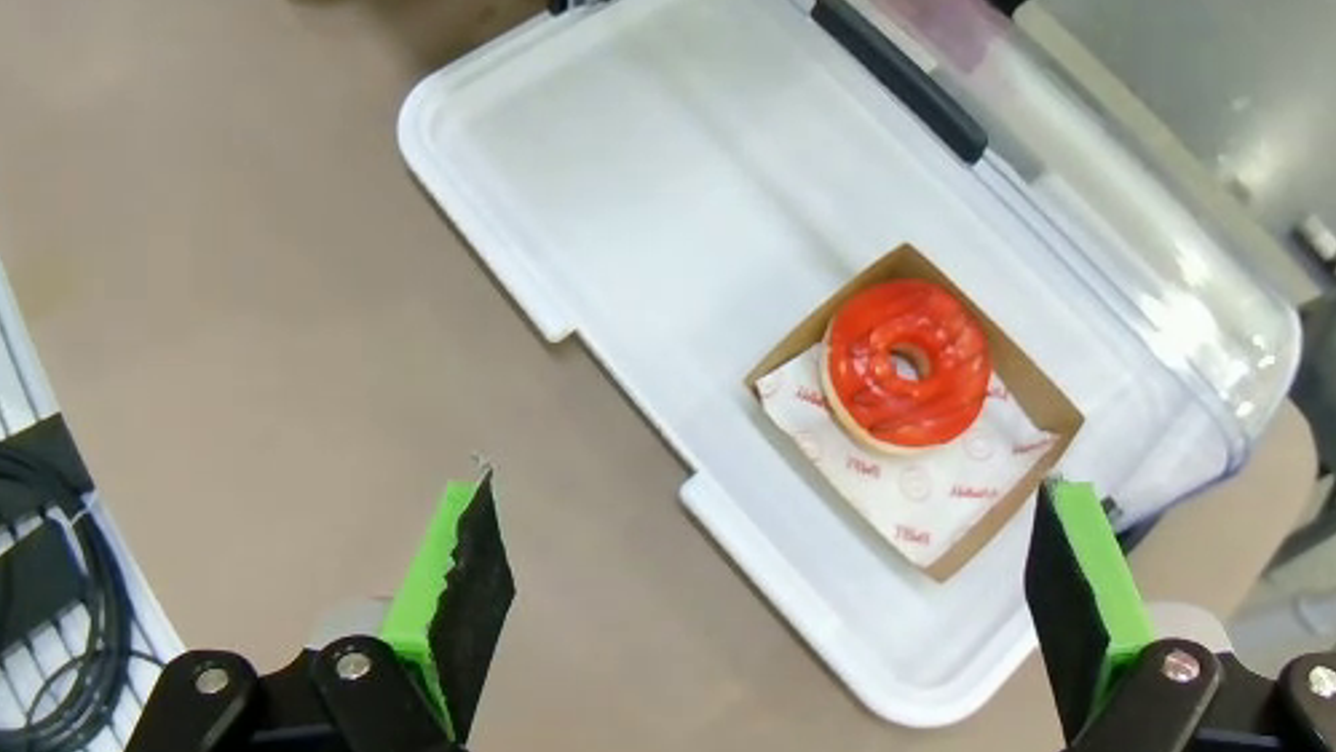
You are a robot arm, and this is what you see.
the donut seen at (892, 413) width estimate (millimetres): 90
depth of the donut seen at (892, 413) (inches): 19
